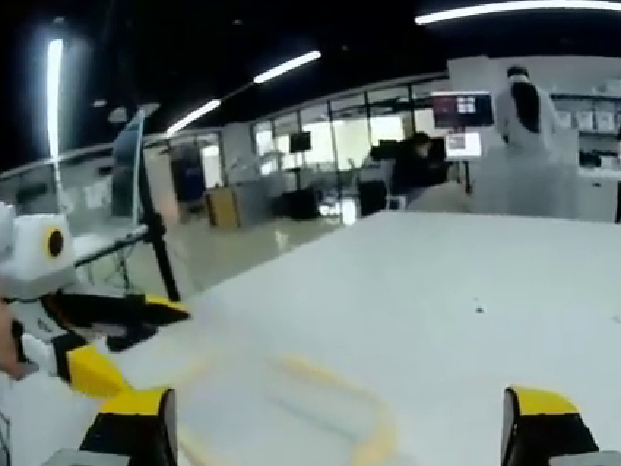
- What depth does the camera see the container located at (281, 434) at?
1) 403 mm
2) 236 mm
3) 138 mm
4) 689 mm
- 2)
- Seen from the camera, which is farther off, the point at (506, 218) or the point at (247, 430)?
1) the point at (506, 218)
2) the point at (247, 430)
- 1)
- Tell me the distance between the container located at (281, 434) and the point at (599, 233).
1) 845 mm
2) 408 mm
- 1)
